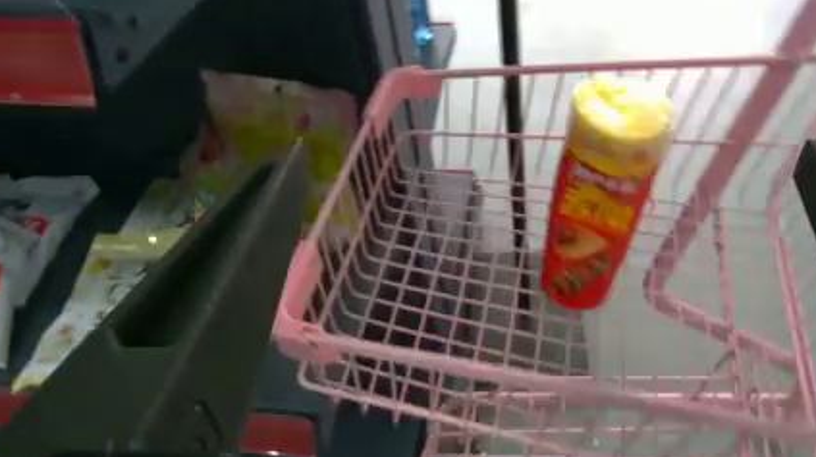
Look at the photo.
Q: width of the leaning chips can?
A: 6.6 cm.
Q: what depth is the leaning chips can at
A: 46.7 cm.
